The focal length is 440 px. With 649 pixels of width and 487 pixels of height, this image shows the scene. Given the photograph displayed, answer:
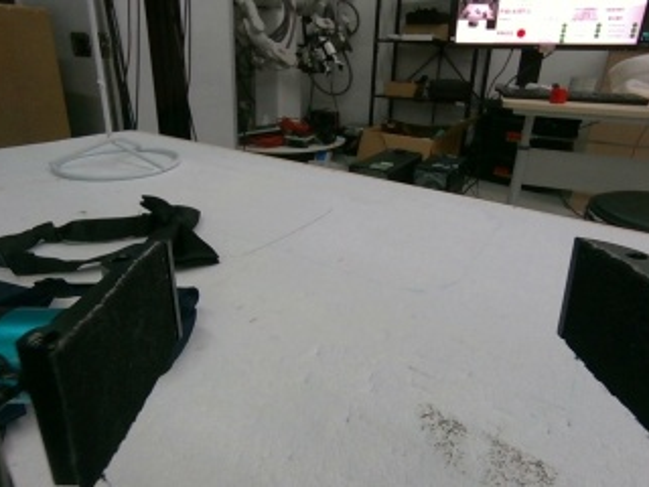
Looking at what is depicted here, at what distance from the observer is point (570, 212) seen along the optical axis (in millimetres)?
2317

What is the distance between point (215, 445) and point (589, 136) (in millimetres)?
2381

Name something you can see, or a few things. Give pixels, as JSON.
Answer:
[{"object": "black tie", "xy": [94, 238]}]

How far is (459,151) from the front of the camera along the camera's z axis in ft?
9.044

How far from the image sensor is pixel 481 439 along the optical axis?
16.4cm

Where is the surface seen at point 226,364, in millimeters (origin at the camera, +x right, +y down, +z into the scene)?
(-44, 55, 199)

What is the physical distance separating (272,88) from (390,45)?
3.039 feet

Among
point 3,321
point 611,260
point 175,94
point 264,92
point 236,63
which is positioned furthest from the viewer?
point 264,92

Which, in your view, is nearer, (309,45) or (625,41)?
(625,41)

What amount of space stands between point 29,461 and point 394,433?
12.9cm

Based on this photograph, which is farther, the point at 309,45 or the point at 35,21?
the point at 309,45

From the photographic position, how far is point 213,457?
0.154 meters

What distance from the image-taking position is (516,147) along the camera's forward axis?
2.606 m

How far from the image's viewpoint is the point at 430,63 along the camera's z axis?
3.076m

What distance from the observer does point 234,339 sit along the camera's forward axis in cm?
21.5

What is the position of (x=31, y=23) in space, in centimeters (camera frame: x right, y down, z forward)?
(-106.8, -80.3, 158.7)

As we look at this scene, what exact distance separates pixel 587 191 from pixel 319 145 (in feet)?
5.870

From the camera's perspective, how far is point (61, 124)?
5.813 ft
